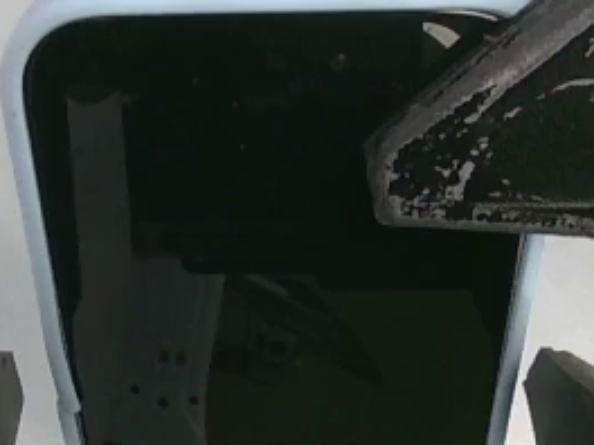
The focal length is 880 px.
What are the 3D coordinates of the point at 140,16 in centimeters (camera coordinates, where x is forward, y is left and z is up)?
(11.1, 2.0, 2.6)

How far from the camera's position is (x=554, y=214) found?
0.118 m

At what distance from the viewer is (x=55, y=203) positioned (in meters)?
0.124

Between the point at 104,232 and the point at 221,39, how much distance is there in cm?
3.4

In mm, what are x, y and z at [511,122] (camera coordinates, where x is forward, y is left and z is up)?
(112, -27, 13)

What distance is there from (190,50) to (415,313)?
53 millimetres

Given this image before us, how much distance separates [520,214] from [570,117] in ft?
0.047

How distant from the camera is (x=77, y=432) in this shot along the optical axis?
14.4 centimetres

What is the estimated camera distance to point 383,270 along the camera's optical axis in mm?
131

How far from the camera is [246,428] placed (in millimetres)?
146

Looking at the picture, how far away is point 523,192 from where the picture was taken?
4.59 inches

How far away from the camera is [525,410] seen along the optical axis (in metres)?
0.328

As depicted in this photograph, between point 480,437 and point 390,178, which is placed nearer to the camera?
point 390,178

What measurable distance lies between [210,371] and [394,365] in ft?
0.097

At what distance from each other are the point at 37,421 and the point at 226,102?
0.688ft

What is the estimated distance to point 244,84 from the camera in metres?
0.116

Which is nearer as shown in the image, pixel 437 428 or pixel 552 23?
pixel 552 23

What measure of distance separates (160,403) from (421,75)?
68 millimetres

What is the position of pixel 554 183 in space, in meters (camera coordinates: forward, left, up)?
(0.116, -0.034, 0.005)

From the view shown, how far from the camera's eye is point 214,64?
11.5cm

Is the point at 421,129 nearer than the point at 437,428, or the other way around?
the point at 421,129
